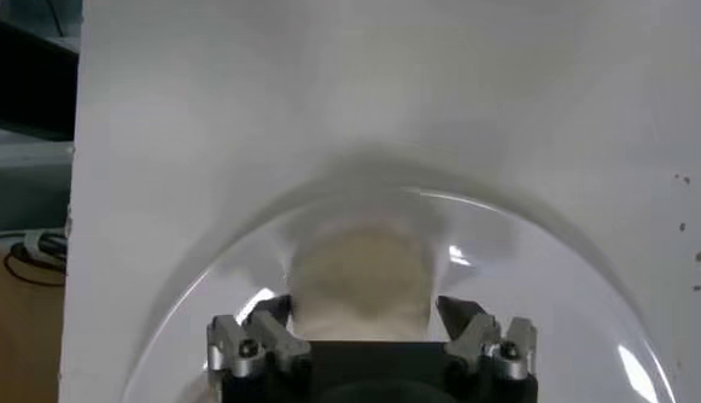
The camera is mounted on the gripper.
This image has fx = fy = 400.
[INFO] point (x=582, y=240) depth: 0.258 metres
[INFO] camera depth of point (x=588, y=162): 0.266 metres
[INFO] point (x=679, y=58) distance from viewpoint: 0.279 metres
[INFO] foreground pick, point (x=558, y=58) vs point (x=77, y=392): Point (x=77, y=392)
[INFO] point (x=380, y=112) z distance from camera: 0.269 metres
